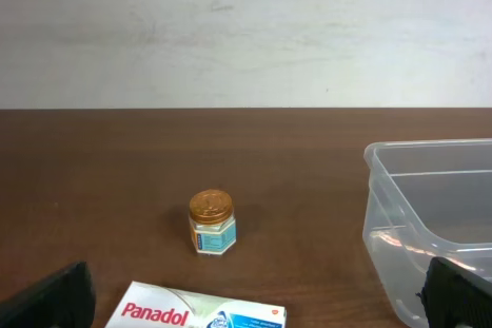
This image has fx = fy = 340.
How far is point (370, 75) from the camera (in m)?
0.608
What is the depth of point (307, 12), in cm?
55.2
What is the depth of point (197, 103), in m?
0.625
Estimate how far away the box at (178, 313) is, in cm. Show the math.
Real span ≈ 12.3 cm
Edges: (113, 313), (286, 313)
Apparent span = 286 − 113 = 173 px
Distance from the camera = focal length × real span ÷ apparent span = 340 × 12.3 ÷ 173 = 24.2 cm
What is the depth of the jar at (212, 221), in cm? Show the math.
Real span ≈ 6.0 cm
Edges: (212, 190), (212, 254)
Apparent span = 254 − 190 = 64 px
Distance from the camera = focal length × real span ÷ apparent span = 340 × 6.0 ÷ 64 = 31.9 cm
